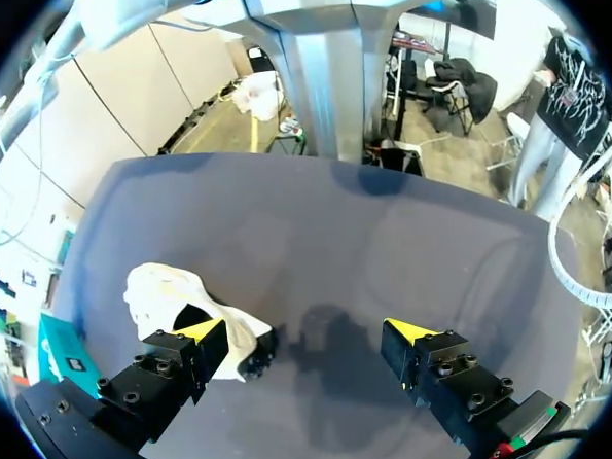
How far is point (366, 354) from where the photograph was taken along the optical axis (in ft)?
0.799

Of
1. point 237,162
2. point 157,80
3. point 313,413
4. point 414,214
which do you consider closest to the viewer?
point 313,413

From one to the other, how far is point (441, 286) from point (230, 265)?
0.329 metres

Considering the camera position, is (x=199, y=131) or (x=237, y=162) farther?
(x=199, y=131)

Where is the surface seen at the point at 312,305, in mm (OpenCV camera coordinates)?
(9, 104, 288)

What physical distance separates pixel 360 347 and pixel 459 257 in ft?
0.671

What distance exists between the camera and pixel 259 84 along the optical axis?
1.792 m

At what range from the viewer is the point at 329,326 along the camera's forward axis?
27.0cm

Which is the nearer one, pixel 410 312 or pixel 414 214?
pixel 410 312

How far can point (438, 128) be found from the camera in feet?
4.850

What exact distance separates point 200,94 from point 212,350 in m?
2.812

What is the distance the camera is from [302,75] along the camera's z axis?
0.505m

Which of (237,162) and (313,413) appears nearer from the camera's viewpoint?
(313,413)

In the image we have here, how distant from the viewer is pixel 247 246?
0.346 meters

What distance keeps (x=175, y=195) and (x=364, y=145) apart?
674 mm

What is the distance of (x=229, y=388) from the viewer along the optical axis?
24.2cm

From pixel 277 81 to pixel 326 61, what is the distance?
5.681 feet

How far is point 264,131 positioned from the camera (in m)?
1.715

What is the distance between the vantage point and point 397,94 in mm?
1495

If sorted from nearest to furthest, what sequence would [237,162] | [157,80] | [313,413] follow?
[313,413]
[237,162]
[157,80]

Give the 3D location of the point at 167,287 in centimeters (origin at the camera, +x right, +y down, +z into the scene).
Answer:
(-19.5, 7.9, 25.3)

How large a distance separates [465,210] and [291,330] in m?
0.353

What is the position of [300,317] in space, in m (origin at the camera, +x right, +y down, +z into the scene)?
(-0.007, 0.120, 0.282)
